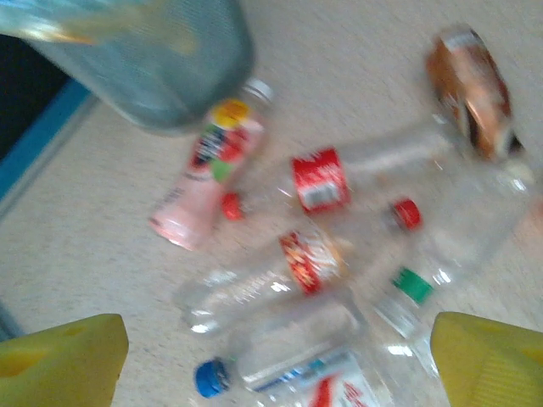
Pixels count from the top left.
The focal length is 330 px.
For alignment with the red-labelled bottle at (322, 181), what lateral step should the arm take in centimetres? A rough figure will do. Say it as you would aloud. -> four centimetres right
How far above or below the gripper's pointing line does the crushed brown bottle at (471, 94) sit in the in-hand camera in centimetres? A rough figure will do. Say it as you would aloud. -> three centimetres up
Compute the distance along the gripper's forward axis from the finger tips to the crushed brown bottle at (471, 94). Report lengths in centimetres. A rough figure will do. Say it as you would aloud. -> twenty-six centimetres
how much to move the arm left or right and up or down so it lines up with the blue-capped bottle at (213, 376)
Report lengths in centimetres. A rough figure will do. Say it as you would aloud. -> five centimetres left, nineteen centimetres down
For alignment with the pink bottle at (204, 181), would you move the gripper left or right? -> left
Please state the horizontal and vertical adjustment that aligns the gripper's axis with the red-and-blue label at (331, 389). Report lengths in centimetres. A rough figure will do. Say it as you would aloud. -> four centimetres right, sixteen centimetres down
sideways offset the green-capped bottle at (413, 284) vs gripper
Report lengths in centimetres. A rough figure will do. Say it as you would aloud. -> twelve centimetres right
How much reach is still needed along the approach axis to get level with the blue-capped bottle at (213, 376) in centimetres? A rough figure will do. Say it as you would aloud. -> thirteen centimetres
